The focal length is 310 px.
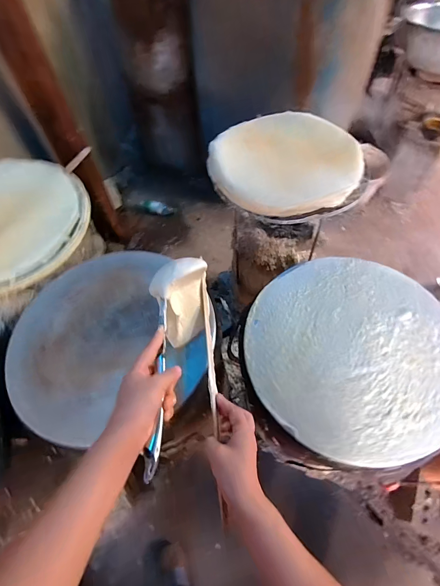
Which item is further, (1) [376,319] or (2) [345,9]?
(2) [345,9]

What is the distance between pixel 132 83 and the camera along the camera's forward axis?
5.670 ft

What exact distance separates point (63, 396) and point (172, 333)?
200 millimetres

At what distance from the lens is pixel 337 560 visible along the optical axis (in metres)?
1.057

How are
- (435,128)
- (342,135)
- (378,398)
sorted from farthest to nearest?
(435,128), (342,135), (378,398)

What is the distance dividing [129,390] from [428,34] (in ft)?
6.946

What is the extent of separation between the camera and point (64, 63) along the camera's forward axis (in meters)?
1.591

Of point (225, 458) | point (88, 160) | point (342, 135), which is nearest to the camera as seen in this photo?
point (225, 458)

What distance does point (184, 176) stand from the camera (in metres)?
1.911

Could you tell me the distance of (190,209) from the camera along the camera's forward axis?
185.9 cm

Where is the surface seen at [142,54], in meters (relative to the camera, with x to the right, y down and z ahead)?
(-0.400, -1.235, 1.625)

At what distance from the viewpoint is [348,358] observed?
0.544 meters

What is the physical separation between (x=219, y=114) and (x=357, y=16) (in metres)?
0.709

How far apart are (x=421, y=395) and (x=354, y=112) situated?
5.648ft

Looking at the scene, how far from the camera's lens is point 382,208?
189.7 cm

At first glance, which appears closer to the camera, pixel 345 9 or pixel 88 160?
pixel 345 9

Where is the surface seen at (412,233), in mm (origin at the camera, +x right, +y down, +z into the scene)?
(1098, -341, 1791)

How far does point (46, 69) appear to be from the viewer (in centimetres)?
112.3

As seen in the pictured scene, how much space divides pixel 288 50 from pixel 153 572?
2050 mm

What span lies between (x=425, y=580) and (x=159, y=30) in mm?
2463

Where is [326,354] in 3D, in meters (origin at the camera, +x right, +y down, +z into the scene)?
(0.186, 0.108, 0.551)

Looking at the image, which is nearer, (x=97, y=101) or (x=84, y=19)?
(x=84, y=19)

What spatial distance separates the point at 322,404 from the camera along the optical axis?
515mm
